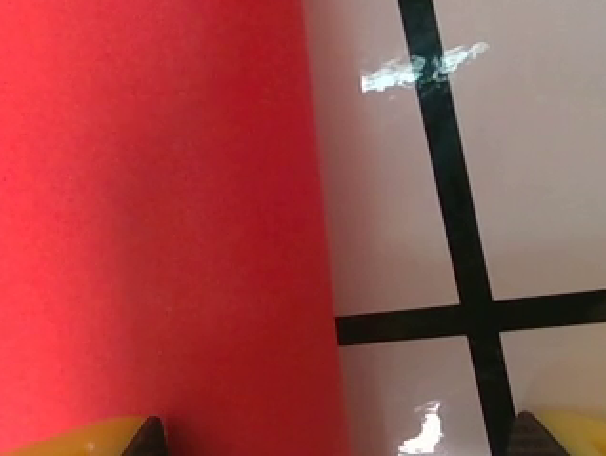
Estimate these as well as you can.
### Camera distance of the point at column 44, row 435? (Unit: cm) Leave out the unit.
12.0

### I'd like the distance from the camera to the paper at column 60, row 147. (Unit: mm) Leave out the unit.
104

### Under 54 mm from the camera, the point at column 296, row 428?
No

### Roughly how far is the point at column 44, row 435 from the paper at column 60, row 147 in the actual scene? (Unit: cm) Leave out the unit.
4.7

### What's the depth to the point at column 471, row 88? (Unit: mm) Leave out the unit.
84

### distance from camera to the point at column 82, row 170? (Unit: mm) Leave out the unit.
103

